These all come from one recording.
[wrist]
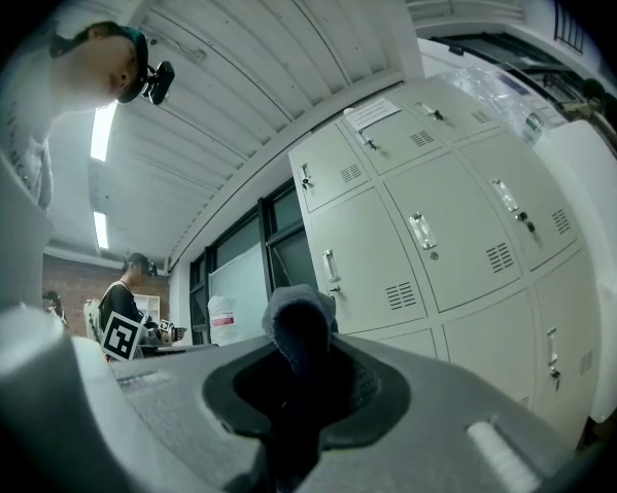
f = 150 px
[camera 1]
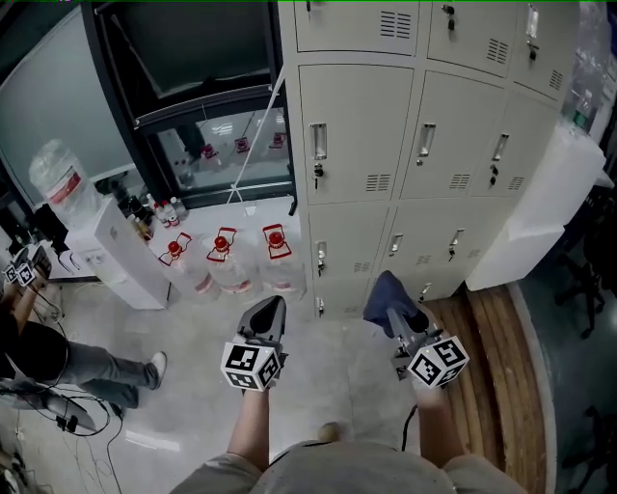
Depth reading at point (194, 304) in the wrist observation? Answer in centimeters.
285 centimetres.
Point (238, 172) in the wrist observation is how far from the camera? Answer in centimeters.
191 centimetres.
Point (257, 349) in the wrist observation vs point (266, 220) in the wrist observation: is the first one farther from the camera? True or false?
False.
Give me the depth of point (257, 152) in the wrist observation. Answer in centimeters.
175 centimetres.
